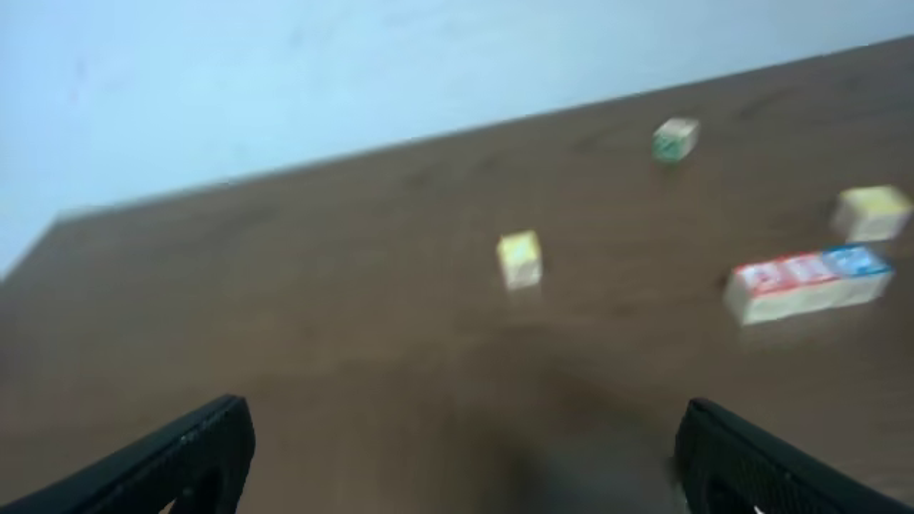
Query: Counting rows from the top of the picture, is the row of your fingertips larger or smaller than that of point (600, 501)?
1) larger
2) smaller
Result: 2
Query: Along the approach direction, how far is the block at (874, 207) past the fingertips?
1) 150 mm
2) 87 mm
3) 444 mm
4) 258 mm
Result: 4
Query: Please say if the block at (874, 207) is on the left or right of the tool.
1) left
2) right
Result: 2
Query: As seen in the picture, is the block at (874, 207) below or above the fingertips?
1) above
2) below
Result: 1
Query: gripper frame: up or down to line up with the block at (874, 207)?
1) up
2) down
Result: 2
